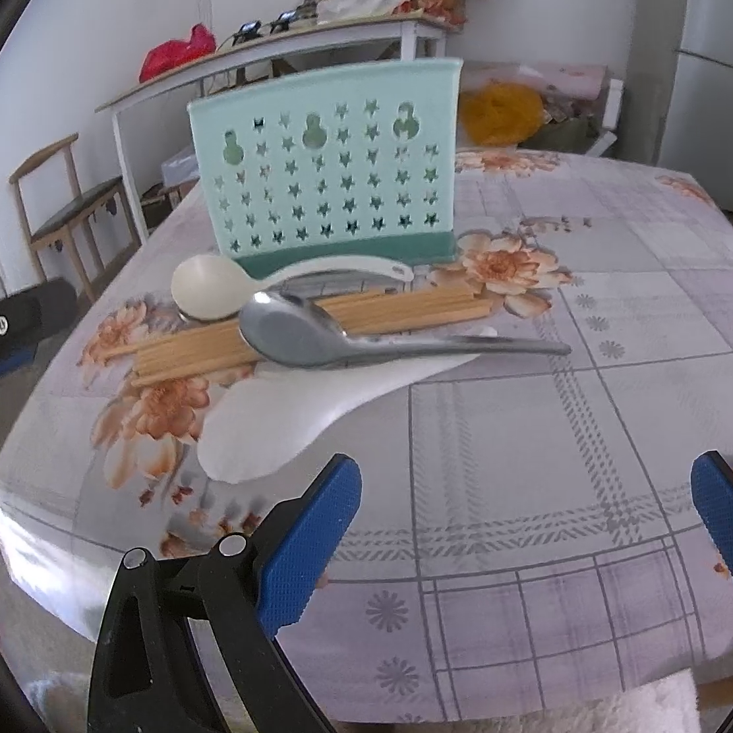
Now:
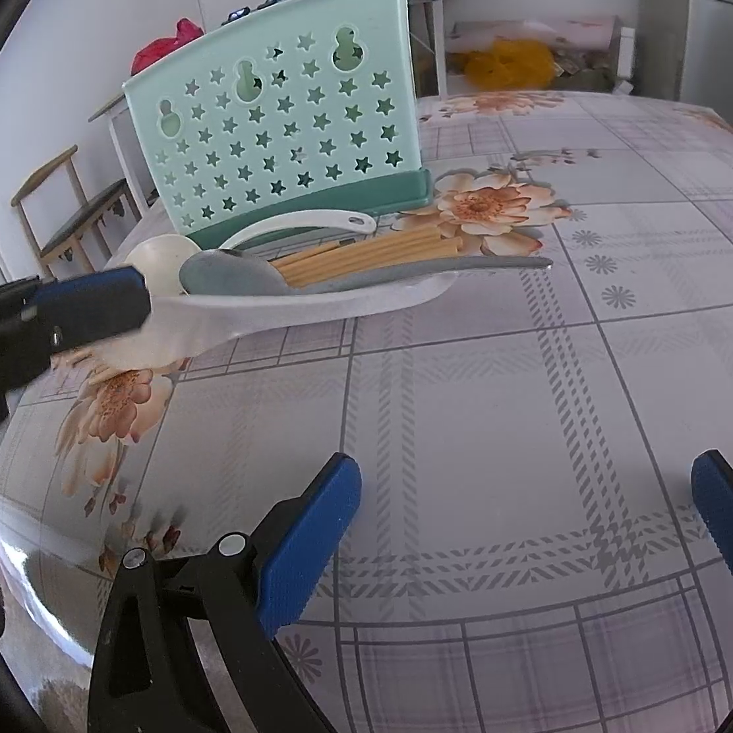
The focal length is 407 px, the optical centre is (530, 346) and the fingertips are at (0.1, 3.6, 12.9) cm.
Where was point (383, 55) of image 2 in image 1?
[436, 131]
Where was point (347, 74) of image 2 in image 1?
[403, 143]
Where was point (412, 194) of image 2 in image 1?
[442, 251]
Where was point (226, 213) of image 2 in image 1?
[274, 245]
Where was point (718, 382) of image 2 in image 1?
[685, 412]
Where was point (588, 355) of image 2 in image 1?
[591, 391]
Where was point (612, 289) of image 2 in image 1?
[606, 343]
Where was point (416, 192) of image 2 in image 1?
[445, 249]
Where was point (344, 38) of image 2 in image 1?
[405, 111]
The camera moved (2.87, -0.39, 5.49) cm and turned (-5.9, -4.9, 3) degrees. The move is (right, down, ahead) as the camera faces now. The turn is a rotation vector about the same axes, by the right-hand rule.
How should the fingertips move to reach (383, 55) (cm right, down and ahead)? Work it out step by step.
Same point in image 1: (436, 131)
Lens distortion: too large to triangulate
Estimated depth ≈ 16.4 cm
Right of the camera ≈ -7.7 cm
Down from the camera ≈ -15.4 cm
Offset = (right, down, depth) - fingertips = (-7.7, -15.4, 16.4) - (0.1, 3.6, 12.9) = (-7.8, -19.0, 3.5) cm
Would the fingertips close on that exact spot? no
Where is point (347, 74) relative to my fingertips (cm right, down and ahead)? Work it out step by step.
Same point in image 1: (403, 143)
Lens distortion: too large to triangulate
Estimated depth ≈ 16.6 cm
Right of the camera ≈ -9.9 cm
Down from the camera ≈ -14.7 cm
Offset = (right, down, depth) - fingertips = (-9.9, -14.7, 16.6) - (0.1, 3.6, 12.9) = (-10.0, -18.3, 3.7) cm
Would the fingertips close on that exact spot? no
